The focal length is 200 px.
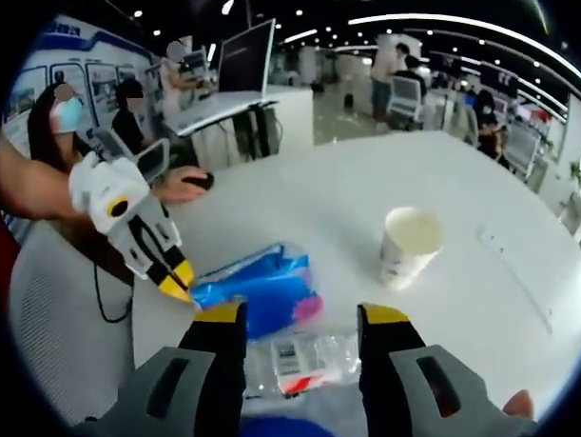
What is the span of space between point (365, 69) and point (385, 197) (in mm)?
4127

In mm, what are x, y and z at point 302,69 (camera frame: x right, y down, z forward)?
(243, -3391, 3672)

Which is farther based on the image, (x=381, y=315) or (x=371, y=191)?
(x=371, y=191)

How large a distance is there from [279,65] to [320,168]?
14.789 ft

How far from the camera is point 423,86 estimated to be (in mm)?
1716

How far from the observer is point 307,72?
3.762 m

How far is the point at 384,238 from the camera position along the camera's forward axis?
0.197 m

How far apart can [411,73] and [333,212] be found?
9.135ft

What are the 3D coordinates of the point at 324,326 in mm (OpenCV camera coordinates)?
(36, 116, 193)

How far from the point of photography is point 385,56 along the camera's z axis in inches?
76.67

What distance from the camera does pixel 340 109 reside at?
12.090 feet

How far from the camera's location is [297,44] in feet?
10.722

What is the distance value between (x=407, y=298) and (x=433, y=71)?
3.595 meters

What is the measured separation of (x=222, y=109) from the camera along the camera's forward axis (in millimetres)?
428

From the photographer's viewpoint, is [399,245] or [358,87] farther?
[358,87]

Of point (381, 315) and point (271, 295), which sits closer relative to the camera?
point (381, 315)

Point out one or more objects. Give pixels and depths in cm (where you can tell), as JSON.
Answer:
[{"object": "white table", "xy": [371, 184], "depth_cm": 38.5}, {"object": "clear crumpled bottle", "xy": [304, 362]}, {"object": "white paper cup", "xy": [407, 243], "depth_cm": 17.8}, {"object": "grey mesh chair", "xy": [48, 316]}, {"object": "blue plastic packet", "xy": [256, 292], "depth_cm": 19.1}]

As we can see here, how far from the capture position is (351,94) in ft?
11.715
